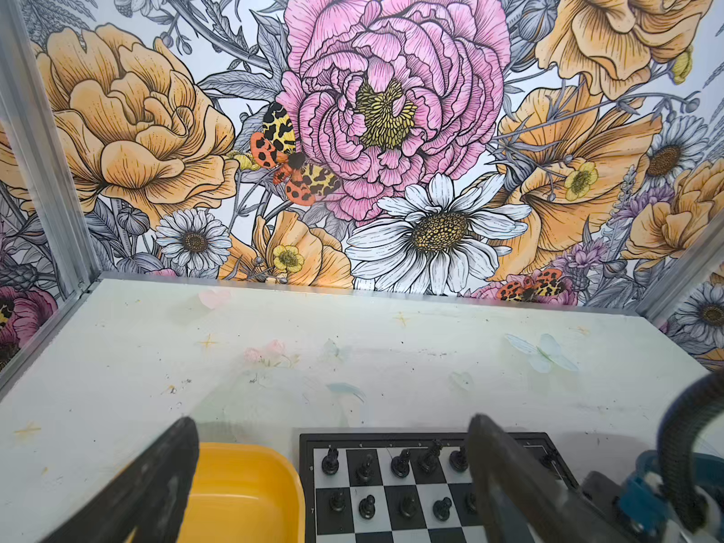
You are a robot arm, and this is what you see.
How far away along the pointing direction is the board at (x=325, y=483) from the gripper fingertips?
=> 4.8 inches
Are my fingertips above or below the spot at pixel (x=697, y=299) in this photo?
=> below
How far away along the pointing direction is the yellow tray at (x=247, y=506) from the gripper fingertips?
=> 4.1 inches
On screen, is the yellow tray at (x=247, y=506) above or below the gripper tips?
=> below
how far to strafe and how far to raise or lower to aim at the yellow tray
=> left 3.2 inches; down 9.5 inches
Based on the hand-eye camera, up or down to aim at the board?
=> down
